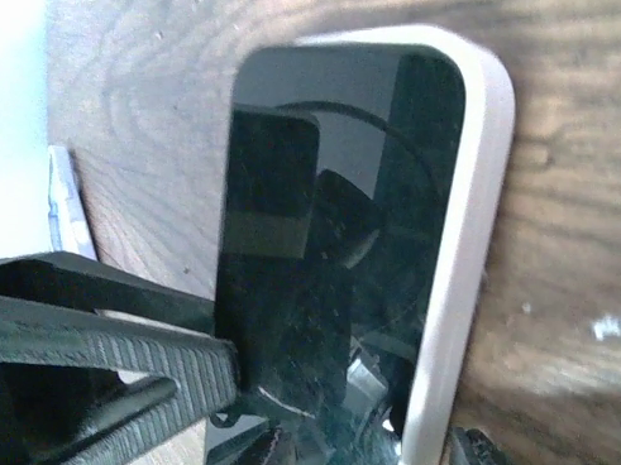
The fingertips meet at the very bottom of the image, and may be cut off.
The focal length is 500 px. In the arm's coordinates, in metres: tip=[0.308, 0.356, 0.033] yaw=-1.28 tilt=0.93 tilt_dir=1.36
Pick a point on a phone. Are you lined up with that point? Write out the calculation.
Phone: pixel (371, 135)
Where the gripper would land if lowered straight down: (385, 454)
Gap right in the picture: about -0.001 m
Gap up in the picture: about 0.062 m
Picture right, in the arm's axes = (cos(yaw), sin(yaw)) = (cos(-1.28), sin(-1.28)) = (0.287, -0.958)
Picture up, in the arm's axes = (-sin(yaw), cos(yaw)) = (0.958, 0.287)
Move = gap right * picture right + gap up * picture up = -0.001 * (0.287, -0.958) + 0.062 * (0.958, 0.287) = (0.059, 0.019) m
Goal = tip + move = (0.308, 0.356) + (0.059, 0.019) = (0.367, 0.375) m
Length of the move = sqrt(0.059^2 + 0.019^2) = 0.062 m
Lined up (within 0.02 m)? 0.062 >= 0.02, so no
